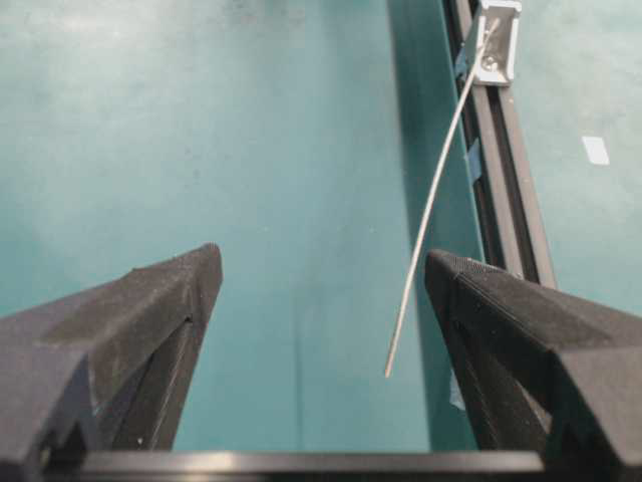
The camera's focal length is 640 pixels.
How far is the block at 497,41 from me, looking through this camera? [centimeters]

About 30.9 cm.

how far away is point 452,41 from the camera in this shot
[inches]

Estimated at 13.4 in.

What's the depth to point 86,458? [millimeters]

Roughly 90 mm.

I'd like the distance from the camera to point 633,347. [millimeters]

Depth: 94 mm.

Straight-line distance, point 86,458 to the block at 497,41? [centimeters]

Around 28.1 cm.

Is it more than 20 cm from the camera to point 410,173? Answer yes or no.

yes

